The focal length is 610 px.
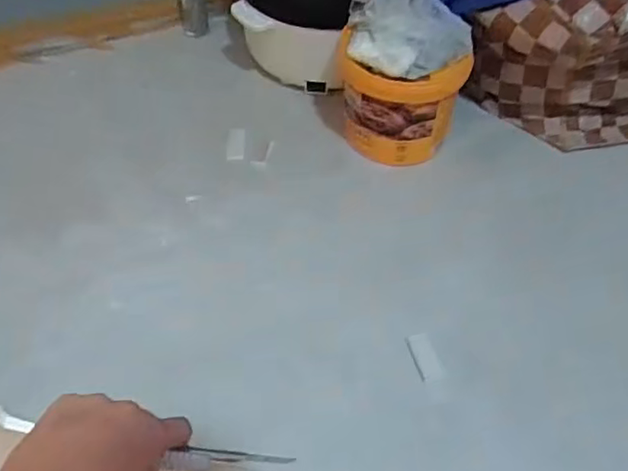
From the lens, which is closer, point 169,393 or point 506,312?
point 169,393

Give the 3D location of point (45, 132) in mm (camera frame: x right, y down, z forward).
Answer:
(-393, -150, 919)

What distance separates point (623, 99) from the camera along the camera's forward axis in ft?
3.041

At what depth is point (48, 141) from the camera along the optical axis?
0.913 meters

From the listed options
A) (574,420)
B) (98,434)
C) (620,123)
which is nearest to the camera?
(98,434)

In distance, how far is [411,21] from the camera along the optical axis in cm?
79.8

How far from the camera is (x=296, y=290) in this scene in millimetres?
756

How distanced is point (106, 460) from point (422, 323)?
0.432 metres

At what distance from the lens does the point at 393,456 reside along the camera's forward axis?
655mm

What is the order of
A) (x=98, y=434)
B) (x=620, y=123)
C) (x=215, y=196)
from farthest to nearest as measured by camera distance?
(x=620, y=123) → (x=215, y=196) → (x=98, y=434)

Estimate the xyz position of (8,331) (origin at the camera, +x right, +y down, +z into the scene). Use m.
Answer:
(-0.353, 0.111, 0.729)

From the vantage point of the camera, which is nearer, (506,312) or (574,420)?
(574,420)

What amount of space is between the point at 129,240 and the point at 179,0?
453 mm

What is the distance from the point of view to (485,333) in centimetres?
73.3

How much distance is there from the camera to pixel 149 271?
79.5 centimetres

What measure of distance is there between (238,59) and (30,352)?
0.580 meters

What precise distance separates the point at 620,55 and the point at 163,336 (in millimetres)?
705

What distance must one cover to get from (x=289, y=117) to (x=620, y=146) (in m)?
0.495

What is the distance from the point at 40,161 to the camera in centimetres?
89.1

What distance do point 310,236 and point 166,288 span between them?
192 millimetres

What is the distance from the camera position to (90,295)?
771 mm

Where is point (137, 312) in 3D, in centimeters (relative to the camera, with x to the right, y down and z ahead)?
(-21.3, 9.3, 75.1)

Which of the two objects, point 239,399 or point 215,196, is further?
point 215,196
